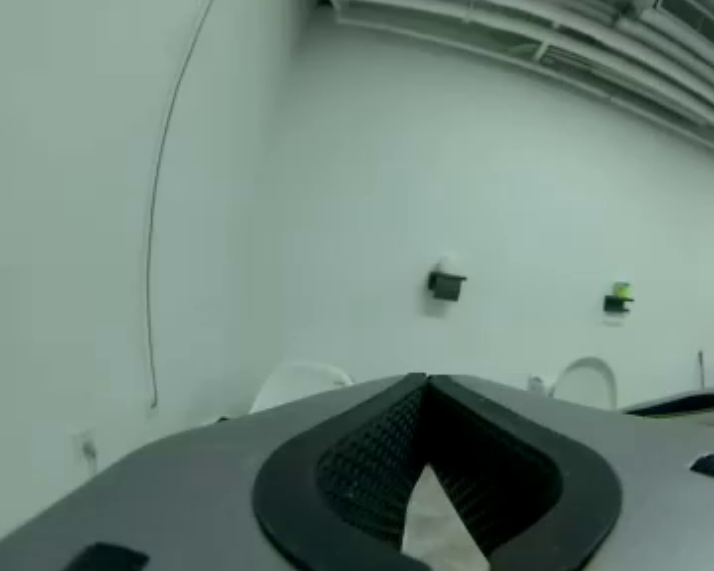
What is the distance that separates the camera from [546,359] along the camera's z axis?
1.583 metres

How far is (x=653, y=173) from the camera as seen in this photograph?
1.407 m

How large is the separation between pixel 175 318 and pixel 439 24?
218.3cm

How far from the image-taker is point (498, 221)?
60.50 inches

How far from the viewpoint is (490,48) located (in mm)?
1370

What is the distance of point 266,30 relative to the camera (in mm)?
1145

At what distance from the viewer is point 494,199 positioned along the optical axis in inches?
60.15

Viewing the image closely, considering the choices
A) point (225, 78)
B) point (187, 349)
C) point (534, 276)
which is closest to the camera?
point (225, 78)

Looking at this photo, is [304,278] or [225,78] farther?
[304,278]

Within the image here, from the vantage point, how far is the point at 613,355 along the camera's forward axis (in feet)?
5.075

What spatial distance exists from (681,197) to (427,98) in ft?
6.975

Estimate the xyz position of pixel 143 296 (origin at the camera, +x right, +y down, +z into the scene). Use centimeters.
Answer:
(-72.6, 5.9, 96.5)

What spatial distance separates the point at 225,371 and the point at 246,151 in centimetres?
120.1

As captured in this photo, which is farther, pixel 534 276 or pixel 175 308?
pixel 534 276

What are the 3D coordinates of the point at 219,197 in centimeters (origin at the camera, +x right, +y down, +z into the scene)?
(-63.3, -37.6, 129.6)

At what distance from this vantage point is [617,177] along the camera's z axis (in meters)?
1.442

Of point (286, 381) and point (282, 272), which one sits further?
point (282, 272)

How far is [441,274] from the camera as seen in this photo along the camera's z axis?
1.492 m

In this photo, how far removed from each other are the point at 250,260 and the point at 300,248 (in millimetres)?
286

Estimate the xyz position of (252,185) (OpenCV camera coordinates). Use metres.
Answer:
(-0.582, -0.527, 1.575)

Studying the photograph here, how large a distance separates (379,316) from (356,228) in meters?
0.488

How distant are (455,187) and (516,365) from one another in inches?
43.66

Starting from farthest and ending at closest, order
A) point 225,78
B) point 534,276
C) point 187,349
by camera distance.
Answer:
point 534,276 > point 187,349 > point 225,78
